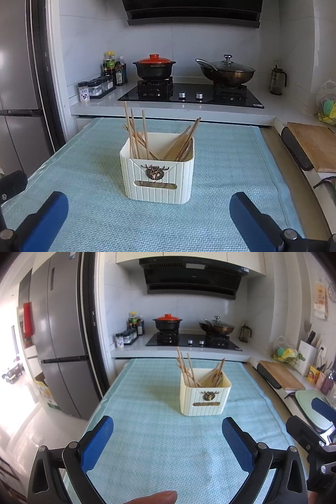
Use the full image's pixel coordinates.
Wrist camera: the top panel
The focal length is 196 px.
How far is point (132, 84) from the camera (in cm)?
136.1
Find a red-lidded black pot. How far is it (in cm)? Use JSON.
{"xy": [154, 66], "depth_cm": 102.5}
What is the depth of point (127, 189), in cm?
45.1
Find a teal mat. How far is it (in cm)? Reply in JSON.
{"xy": [151, 248], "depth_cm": 33.6}
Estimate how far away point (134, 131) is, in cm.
49.4
